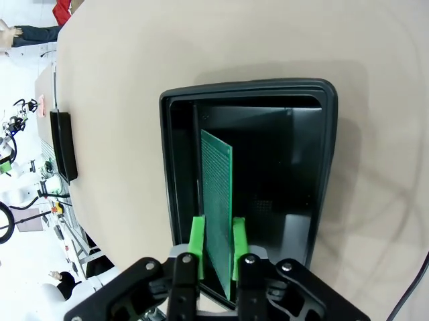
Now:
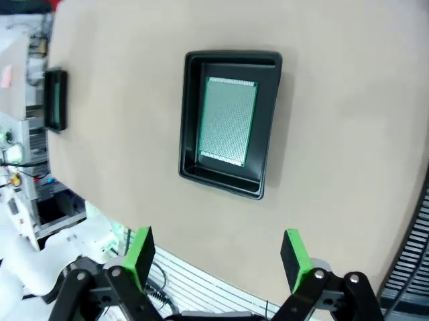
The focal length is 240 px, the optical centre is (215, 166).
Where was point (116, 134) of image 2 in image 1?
[117, 194]
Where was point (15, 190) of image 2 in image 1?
[58, 217]
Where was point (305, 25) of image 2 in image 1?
[368, 8]
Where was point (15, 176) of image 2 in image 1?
[57, 205]
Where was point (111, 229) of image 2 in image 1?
hidden
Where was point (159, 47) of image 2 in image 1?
[140, 80]
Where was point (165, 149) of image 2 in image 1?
[168, 226]
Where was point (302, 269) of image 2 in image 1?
on the gripper
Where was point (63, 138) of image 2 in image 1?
[76, 186]
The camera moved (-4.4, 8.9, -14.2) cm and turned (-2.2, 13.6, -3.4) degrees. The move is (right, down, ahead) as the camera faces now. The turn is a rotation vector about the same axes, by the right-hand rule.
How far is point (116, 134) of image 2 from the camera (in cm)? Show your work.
Match in image 1: (117, 194)
Lens distortion: too large to triangulate
Depth ≈ 47.3 cm
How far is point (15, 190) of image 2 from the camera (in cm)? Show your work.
Match in image 1: (58, 217)
Lens distortion: too large to triangulate
Depth ≈ 152.1 cm
